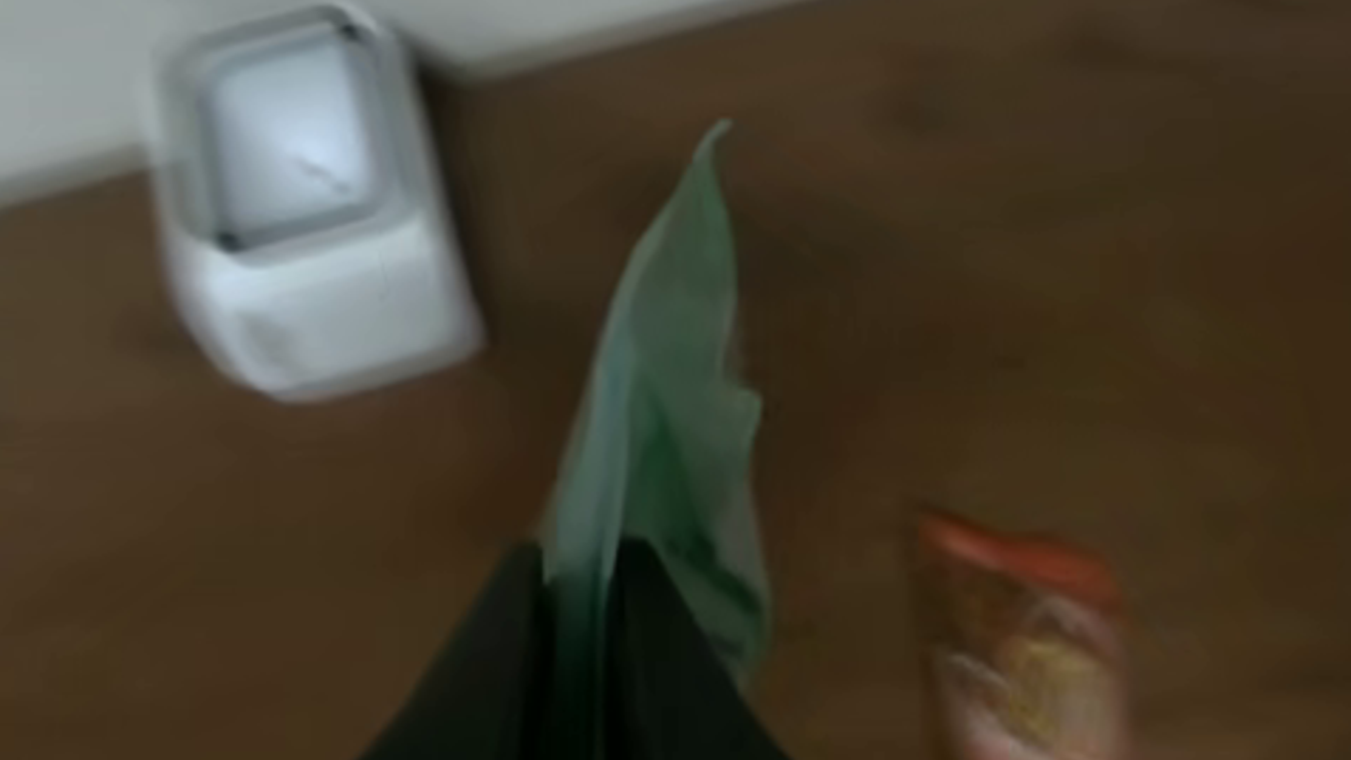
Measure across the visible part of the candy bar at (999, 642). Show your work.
Physical size: about 6.2 cm
Opposite edges: (922, 642), (1126, 642)
Apparent size = 1126 - 922 = 204 px
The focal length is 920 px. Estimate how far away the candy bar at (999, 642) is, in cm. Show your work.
Distance = focal length * physical size / apparent size = 920 * 6.2 / 204 = 28.0 cm
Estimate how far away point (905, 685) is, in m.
0.28
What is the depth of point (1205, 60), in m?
0.40
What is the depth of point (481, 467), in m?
0.33
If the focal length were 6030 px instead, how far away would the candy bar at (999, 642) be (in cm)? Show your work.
Distance = focal length * physical size / apparent size = 6030 * 6.2 / 204 = 183.3 cm
